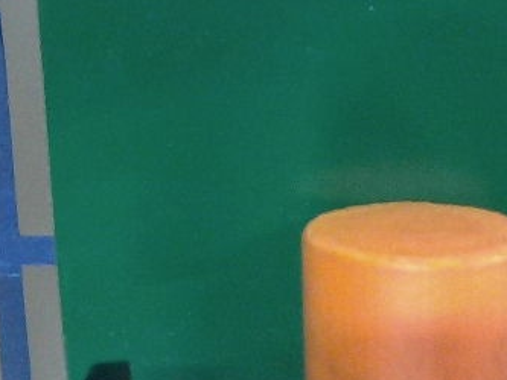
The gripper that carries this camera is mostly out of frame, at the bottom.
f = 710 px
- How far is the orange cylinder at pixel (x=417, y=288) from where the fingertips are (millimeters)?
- Roughly 44 millimeters.
